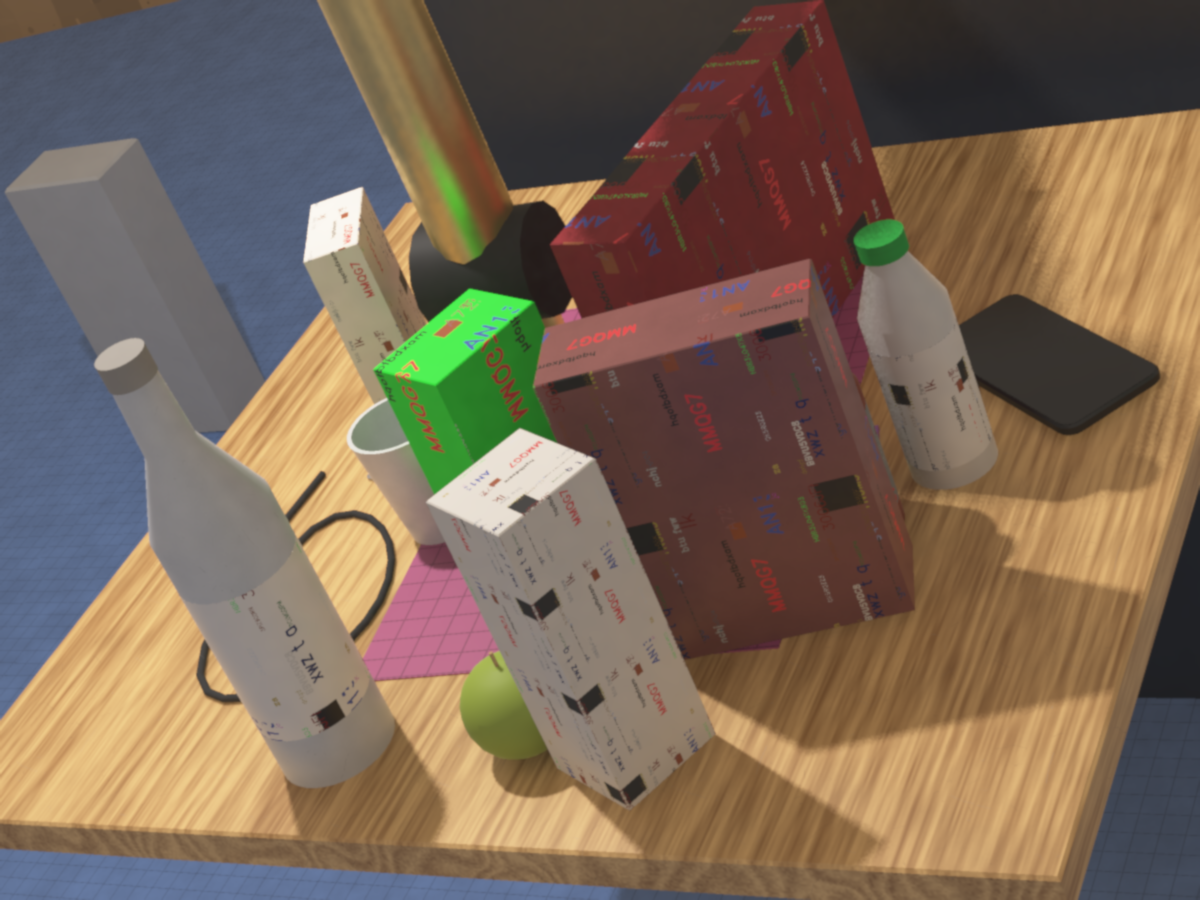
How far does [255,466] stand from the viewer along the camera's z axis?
172.4cm

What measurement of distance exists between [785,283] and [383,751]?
389 mm

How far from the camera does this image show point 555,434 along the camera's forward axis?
1.260m

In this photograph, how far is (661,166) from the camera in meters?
1.453

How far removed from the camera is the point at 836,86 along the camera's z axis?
159.2 centimetres

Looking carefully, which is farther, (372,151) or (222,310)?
(372,151)

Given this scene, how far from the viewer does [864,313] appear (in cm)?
134.5

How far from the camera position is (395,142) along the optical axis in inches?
58.68

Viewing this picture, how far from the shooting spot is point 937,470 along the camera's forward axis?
4.553 ft

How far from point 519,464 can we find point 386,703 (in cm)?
26.7

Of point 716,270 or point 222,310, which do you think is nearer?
point 716,270

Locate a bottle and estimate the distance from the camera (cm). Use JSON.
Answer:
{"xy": [921, 363], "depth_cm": 134.3}

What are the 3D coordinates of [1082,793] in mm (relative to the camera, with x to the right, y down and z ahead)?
(245, 175, 1149)

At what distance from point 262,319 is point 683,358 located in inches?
94.54

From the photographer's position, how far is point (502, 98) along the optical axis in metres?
2.020

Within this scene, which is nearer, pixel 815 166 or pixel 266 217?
pixel 815 166

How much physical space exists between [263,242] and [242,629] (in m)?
2.544

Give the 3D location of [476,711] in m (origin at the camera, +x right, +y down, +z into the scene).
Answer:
(-0.071, 0.150, 1.298)
